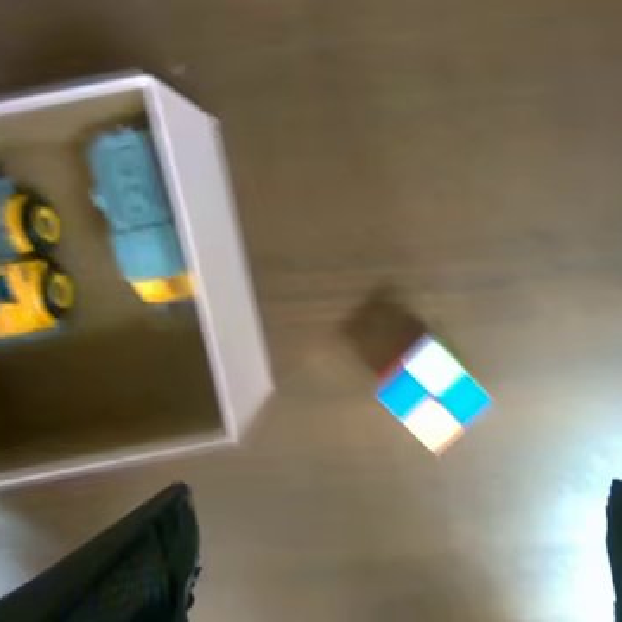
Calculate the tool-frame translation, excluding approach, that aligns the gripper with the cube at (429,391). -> Right 2.4 cm; down 11.4 cm.
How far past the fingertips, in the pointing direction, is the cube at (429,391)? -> Around 21.5 cm.
